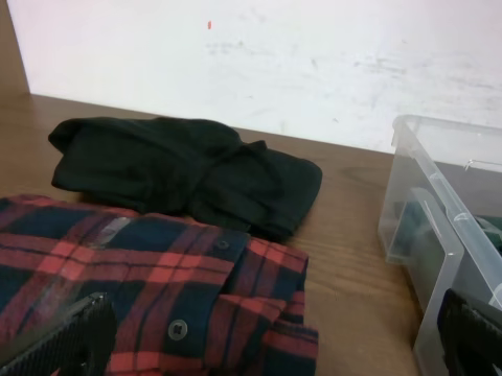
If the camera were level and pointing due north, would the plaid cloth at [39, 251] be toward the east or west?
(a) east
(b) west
(b) west
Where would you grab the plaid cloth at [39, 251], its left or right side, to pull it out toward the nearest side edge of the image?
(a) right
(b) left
(b) left
